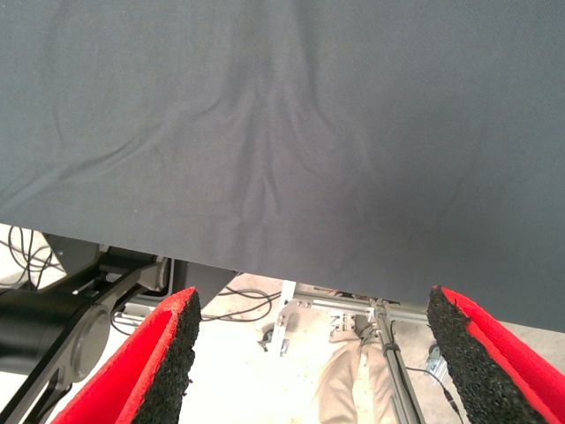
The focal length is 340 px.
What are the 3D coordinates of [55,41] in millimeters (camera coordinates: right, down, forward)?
(-155, -119, 227)

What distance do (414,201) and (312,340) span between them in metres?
1.470

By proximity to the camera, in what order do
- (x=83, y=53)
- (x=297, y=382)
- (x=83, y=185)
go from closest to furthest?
(x=83, y=53) → (x=83, y=185) → (x=297, y=382)

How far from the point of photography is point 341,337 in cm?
148.8

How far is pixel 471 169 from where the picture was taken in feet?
0.844

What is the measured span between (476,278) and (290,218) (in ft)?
0.563

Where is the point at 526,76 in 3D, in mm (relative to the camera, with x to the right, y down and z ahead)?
(166, -97, 230)

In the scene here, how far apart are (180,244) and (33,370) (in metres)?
0.346

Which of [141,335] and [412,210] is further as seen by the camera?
[412,210]

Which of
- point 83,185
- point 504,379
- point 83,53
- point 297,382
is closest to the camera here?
point 504,379

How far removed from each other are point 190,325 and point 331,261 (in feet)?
0.709

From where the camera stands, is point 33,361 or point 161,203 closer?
point 161,203

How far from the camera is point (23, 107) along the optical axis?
24.5 cm

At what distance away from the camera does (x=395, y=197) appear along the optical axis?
10.56 inches

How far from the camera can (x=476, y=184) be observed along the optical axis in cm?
26.2

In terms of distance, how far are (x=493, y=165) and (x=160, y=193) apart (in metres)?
0.259

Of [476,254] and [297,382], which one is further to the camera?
[297,382]

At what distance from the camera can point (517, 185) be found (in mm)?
261

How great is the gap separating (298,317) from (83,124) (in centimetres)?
143.3

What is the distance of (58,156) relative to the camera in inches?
10.22

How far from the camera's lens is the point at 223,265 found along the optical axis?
0.296 m

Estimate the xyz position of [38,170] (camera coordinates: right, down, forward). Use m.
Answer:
(-0.193, -0.038, 0.264)

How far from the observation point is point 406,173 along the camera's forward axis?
0.260 meters
